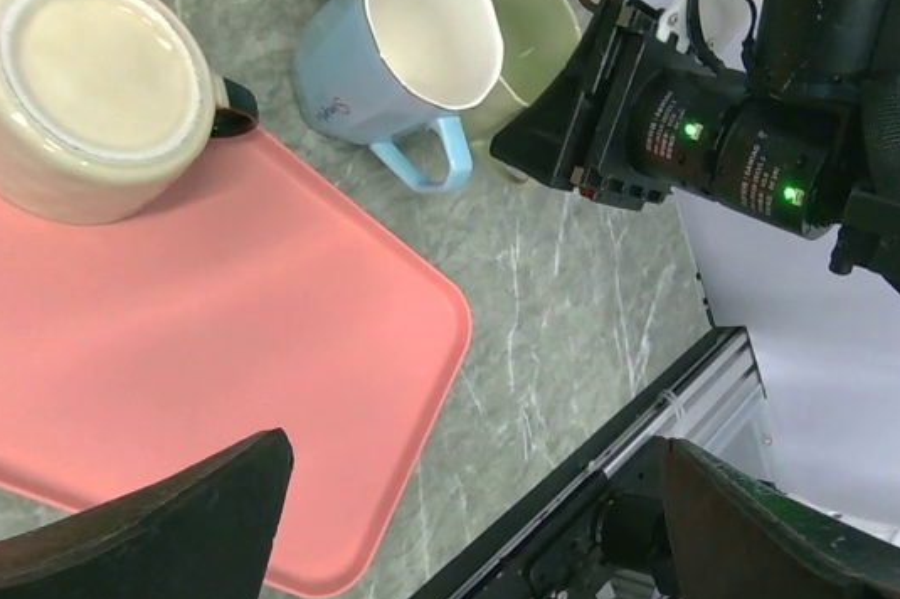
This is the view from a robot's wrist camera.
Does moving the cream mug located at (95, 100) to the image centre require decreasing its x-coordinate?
No

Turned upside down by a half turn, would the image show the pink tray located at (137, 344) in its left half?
No

